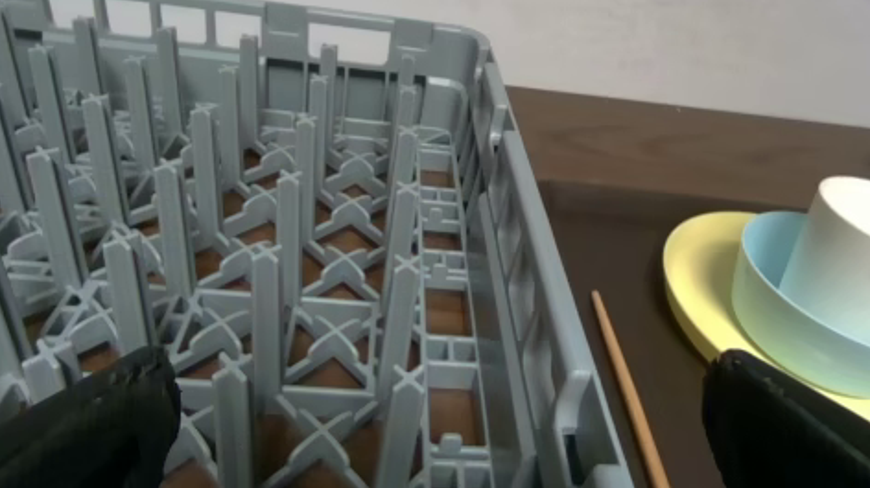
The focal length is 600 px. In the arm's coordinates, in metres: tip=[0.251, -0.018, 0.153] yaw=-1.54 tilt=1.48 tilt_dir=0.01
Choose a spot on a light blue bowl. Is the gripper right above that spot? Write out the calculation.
Light blue bowl: at (863, 371)
Where the gripper would land: below the image
Error right in the image ≈ 0.234 m
Error up in the image ≈ 0.136 m
Image right, in the arm's axes = (cos(yaw), sin(yaw)) = (cos(-1.54), sin(-1.54)) = (0.031, -1.000)
Image up, in the arm's axes = (-sin(yaw), cos(yaw)) = (1.000, 0.031)
Move = error right × image right + error up × image up = 0.234 × (0.031, -1.000) + 0.136 × (1.000, 0.031) = (0.143, -0.230) m
Goal = tip + move = (0.251, -0.018) + (0.143, -0.230) = (0.394, -0.248) m
Length of the move = √(0.143² + (-0.230)²) = 0.271 m
Lined up (within 0.02 m)? 0.271 ≥ 0.02, so no
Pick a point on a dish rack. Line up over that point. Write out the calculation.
Dish rack: at (249, 201)
Where the gripper would land: below the image
Error right in the image ≈ -0.091 m
Error up in the image ≈ 0.234 m
Image right, in the arm's axes = (cos(yaw), sin(yaw)) = (cos(-1.54), sin(-1.54)) = (0.031, -1.000)
Image up, in the arm's axes = (-sin(yaw), cos(yaw)) = (1.000, 0.031)
Move = error right × image right + error up × image up = -0.091 × (0.031, -1.000) + 0.234 × (1.000, 0.031) = (0.231, 0.098) m
Goal = tip + move = (0.251, -0.018) + (0.231, 0.098) = (0.482, 0.080) m
Length of the move = √(0.231² + 0.098²) = 0.251 m
Lined up to begin with (within 0.02 m)? 0.251 ≥ 0.02, so no
